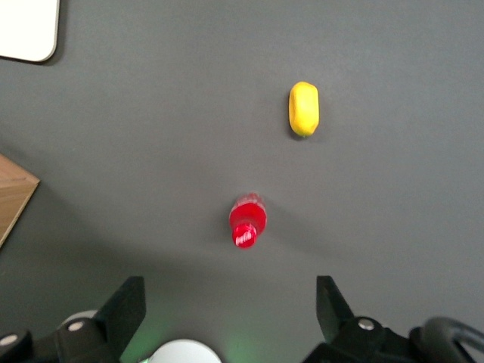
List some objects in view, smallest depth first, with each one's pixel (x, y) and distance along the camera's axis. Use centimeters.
1. red bottle: [248, 216]; 36.1 cm
2. yellow plastic object: [303, 101]; 44.3 cm
3. wooden box: [17, 185]; 46.8 cm
4. white tray: [29, 28]; 48.6 cm

